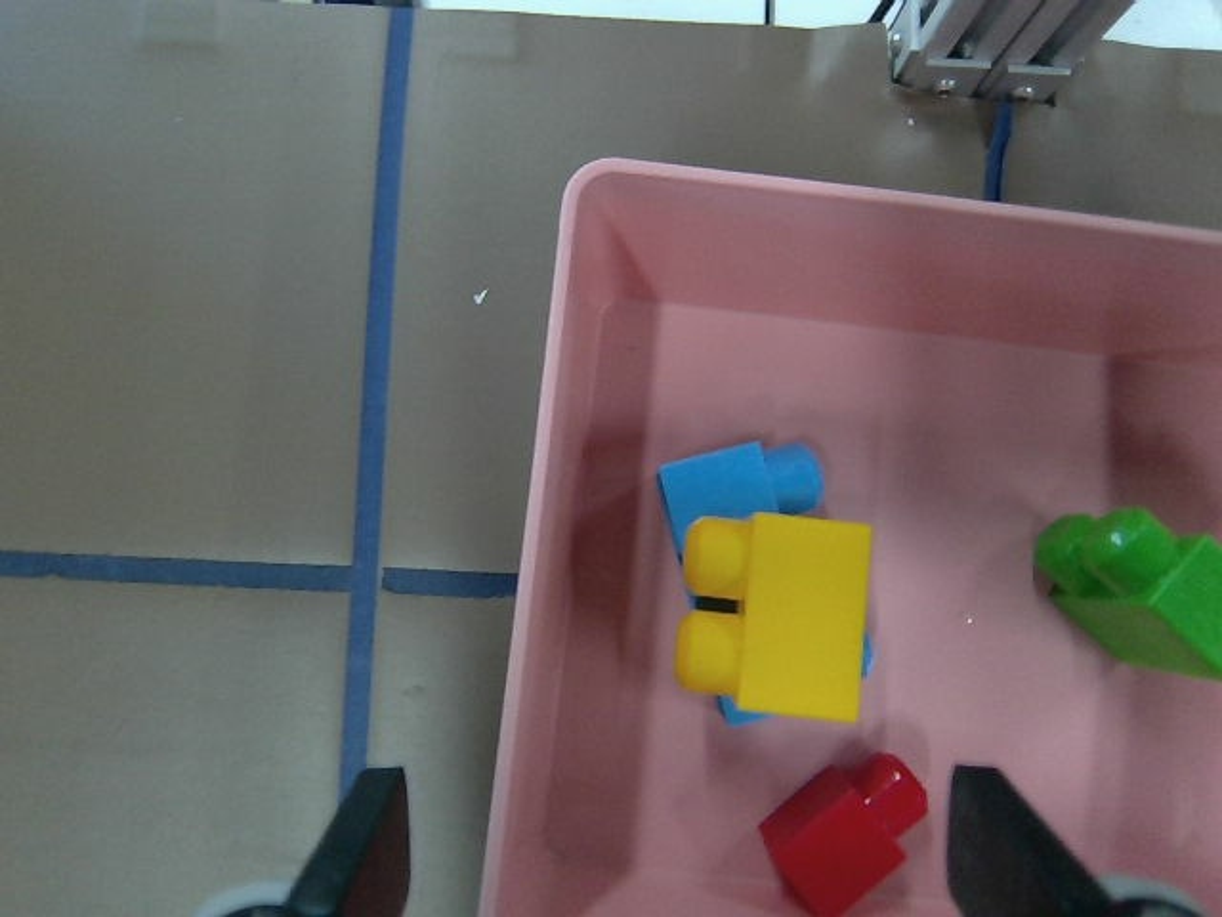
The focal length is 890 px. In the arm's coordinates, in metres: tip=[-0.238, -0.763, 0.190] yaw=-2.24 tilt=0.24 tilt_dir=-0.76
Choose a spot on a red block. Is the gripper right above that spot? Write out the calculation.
Red block: pixel (829, 839)
Where the gripper would land: (643, 672)
Error right in the image ≈ 0.063 m
Error up in the image ≈ -0.056 m
Image right, in the arm's axes = (cos(yaw), sin(yaw)) = (cos(-2.24), sin(-2.24)) = (-0.620, -0.784)
Image up, in the arm's axes = (-sin(yaw), cos(yaw)) = (0.784, -0.620)
Move = error right × image right + error up × image up = 0.063 × (-0.620, -0.784) + (-0.056) × (0.784, -0.620) = (-0.083, -0.015) m
New position = tip + move = (-0.238, -0.763) + (-0.083, -0.015) = (-0.321, -0.778) m
Distance to move = √((-0.083)² + (-0.015)²) = 0.084 m
Lined up (within 0.02 m)? 0.084 ≥ 0.02, so no
